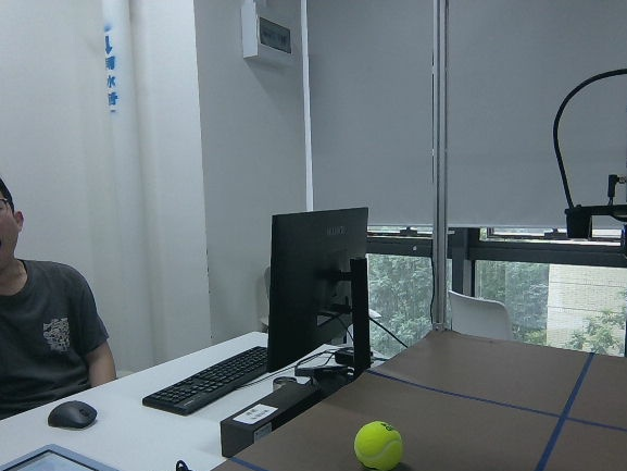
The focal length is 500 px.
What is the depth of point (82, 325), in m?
1.57
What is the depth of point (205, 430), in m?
1.06
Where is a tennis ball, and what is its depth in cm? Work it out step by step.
Pixel: (377, 439)
Endpoints: (354, 446), (402, 446)
Size in pixels = 402 - 354 = 48 px
Physical size ≈ 6.7 cm
Depth = focal length * physical size / size in pixels = 500 * 6.7 / 48 = 69.8 cm
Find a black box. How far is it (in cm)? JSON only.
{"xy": [252, 423], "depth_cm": 94.5}
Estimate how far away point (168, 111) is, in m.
2.34
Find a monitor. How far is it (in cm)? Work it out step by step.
Pixel: (317, 296)
Endpoints: (318, 211), (318, 346)
Size in pixels = 346 - 211 = 135 px
Physical size ≈ 31.7 cm
Depth = focal length * physical size / size in pixels = 500 * 31.7 / 135 = 117.4 cm
